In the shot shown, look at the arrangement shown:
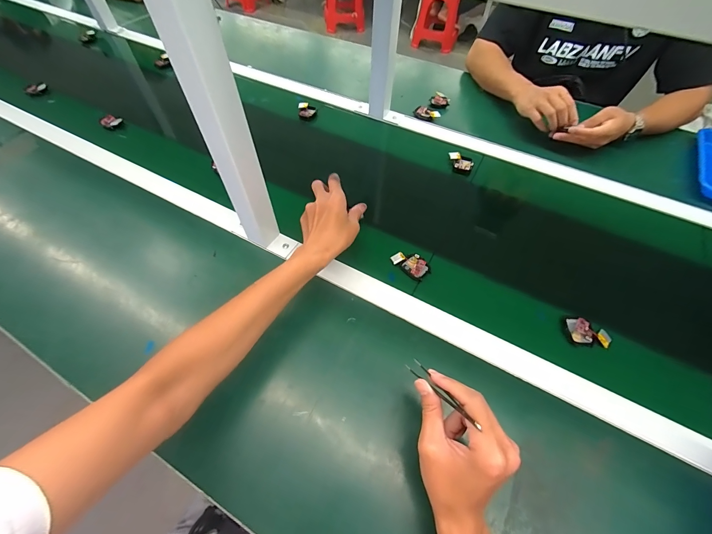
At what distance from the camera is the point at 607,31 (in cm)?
73.2

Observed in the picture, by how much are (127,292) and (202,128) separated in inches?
11.10

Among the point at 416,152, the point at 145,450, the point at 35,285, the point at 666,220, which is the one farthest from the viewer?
the point at 666,220

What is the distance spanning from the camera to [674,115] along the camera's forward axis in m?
0.672

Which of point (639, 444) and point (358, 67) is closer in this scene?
point (639, 444)

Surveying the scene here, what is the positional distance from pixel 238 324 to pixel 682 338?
1.287m

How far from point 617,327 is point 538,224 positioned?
48.0cm

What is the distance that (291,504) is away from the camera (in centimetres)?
34.4

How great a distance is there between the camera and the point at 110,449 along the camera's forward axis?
0.243 meters

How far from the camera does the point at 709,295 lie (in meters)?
0.907

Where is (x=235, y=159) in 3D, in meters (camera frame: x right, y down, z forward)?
(-0.147, -0.133, 0.380)

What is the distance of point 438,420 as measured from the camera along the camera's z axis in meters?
0.313

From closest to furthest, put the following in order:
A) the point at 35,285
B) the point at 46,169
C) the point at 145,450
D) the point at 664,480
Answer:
the point at 145,450 < the point at 664,480 < the point at 35,285 < the point at 46,169

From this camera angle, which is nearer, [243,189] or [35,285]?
[243,189]

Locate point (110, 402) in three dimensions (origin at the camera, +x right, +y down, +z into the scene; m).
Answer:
(-0.209, 0.115, 0.266)

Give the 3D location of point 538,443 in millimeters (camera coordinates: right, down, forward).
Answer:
(216, 209, 372)

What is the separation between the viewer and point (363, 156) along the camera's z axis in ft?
2.800

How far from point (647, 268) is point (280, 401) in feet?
4.090

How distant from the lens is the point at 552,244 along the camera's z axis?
4.267 ft

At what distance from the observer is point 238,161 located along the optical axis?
387 mm

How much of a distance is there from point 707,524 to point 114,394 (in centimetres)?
63.2

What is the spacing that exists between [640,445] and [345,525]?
0.364 m

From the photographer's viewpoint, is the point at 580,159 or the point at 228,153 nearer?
the point at 228,153
